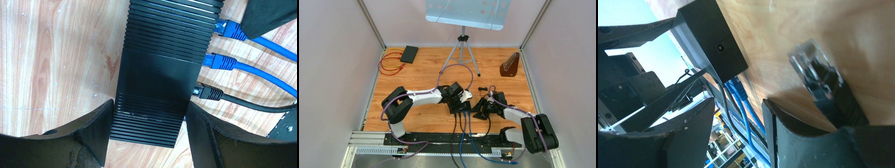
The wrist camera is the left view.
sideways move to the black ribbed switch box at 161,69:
0.9 cm right
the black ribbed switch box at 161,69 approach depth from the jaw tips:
0.6 cm
